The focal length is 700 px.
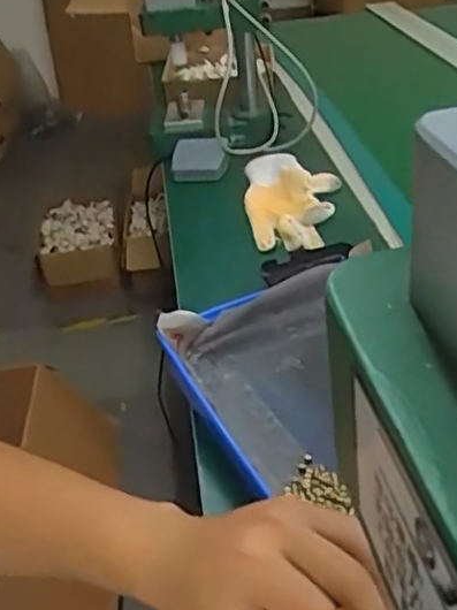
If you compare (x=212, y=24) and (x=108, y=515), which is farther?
(x=212, y=24)

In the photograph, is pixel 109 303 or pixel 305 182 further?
pixel 109 303

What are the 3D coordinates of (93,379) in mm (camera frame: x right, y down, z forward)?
(-396, 216, 2080)

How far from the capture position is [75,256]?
2.12 m

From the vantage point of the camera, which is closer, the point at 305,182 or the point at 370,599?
the point at 370,599

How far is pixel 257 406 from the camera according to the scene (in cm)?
60.5

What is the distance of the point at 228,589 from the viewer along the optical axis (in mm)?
358

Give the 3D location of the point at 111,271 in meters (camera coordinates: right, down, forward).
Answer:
(-0.349, -0.102, 2.074)

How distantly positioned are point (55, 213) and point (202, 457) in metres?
1.84

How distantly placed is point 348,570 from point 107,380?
5.774ft

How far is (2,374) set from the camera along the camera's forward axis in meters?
1.32

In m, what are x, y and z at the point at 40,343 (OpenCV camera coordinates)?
(-0.566, 0.115, 2.125)

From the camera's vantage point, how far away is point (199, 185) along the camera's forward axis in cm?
100.2

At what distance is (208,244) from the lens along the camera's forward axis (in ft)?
3.26

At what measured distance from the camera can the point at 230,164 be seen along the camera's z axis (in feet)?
3.32

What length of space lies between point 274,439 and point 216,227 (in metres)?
0.47

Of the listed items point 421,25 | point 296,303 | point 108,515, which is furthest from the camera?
point 421,25

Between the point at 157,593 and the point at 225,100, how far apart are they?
84.4cm

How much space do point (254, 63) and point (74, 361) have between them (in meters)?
1.25

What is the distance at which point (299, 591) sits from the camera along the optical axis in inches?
13.69

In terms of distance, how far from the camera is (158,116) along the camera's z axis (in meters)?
1.10

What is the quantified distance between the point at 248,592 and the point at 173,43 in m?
0.86

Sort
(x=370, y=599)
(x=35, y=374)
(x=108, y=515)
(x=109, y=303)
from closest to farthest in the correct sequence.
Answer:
(x=370, y=599) < (x=108, y=515) < (x=35, y=374) < (x=109, y=303)
